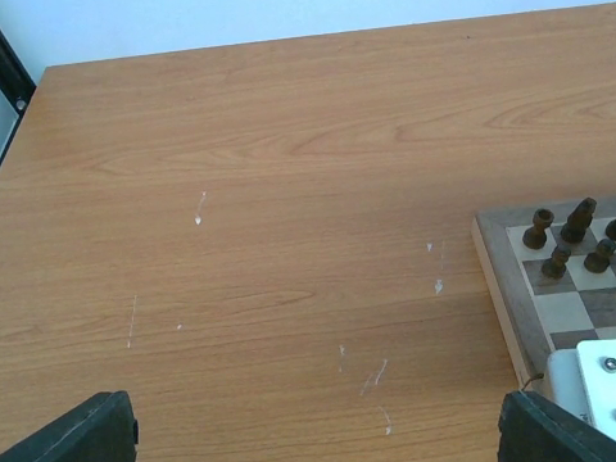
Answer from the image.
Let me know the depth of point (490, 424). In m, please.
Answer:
It's about 0.325 m away.
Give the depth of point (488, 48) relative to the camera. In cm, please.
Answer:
Close to 57.9 cm.
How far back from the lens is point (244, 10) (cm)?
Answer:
59.9 cm, roughly.
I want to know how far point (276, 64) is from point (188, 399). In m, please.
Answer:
Straight line: 0.401 m.
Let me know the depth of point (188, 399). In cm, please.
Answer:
About 35.5 cm.
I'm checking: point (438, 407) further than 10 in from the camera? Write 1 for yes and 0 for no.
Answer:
1
